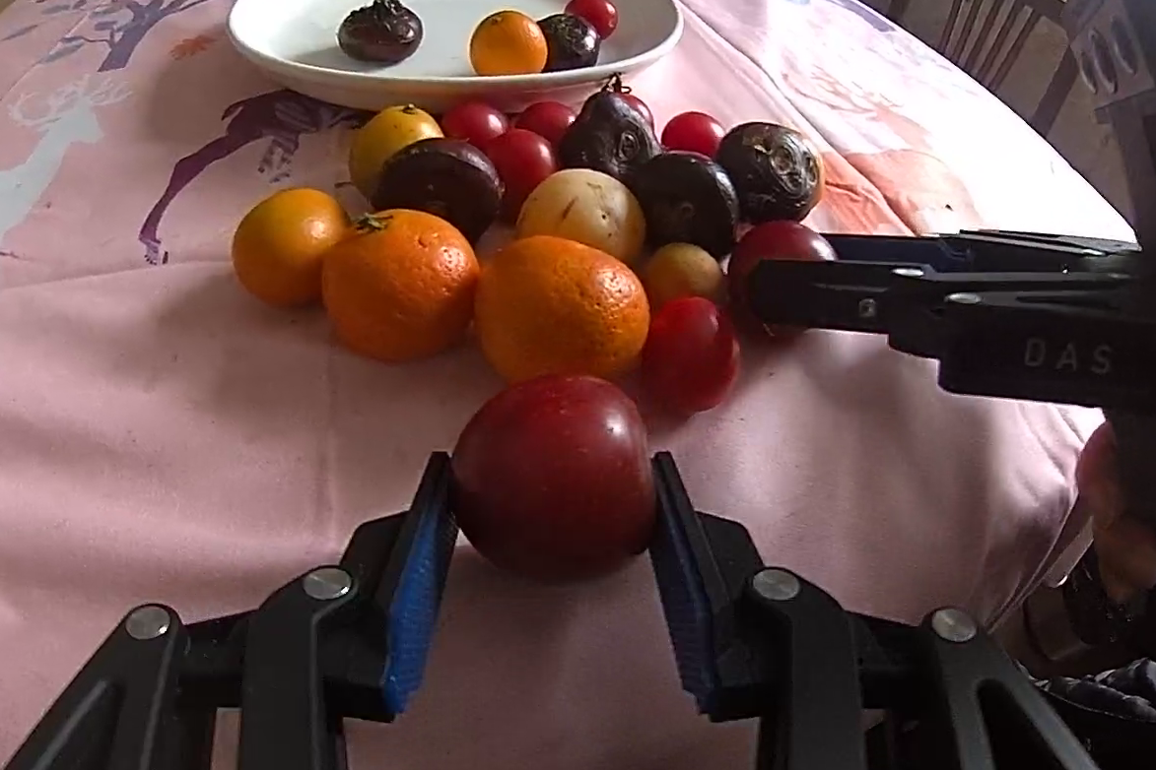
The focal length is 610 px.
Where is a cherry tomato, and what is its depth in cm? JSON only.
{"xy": [692, 346], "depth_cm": 16.1}
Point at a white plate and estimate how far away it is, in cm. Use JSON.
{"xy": [287, 22], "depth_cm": 30.6}
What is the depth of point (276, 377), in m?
0.167
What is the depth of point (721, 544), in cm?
8.9
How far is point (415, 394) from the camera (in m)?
0.169
